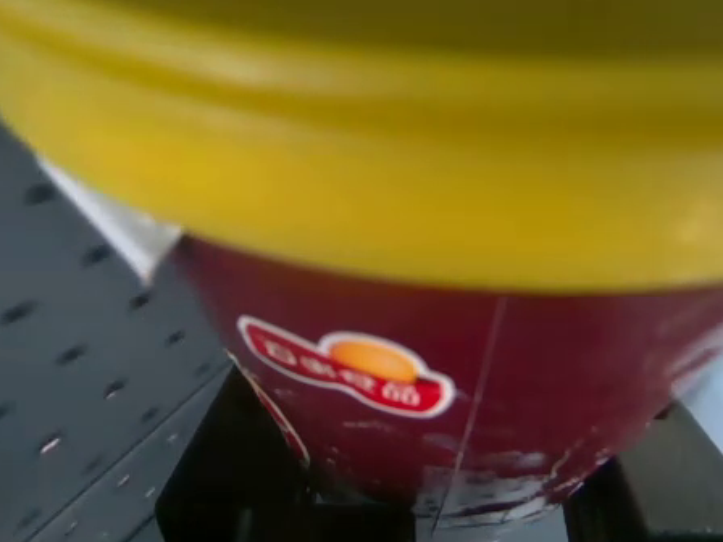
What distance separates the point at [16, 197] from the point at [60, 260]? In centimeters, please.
2.2cm
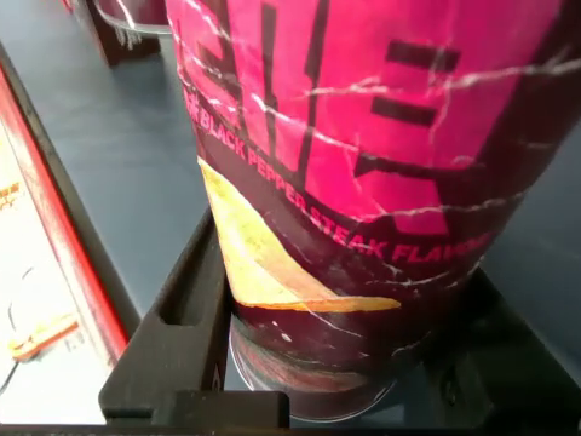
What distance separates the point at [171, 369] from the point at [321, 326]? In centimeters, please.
2.9cm
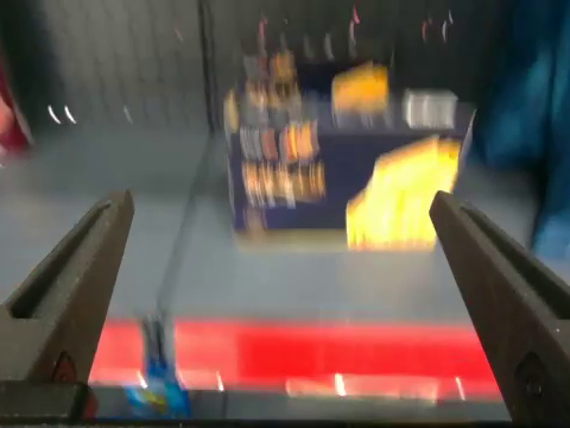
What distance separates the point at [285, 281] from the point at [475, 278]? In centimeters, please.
18.4cm
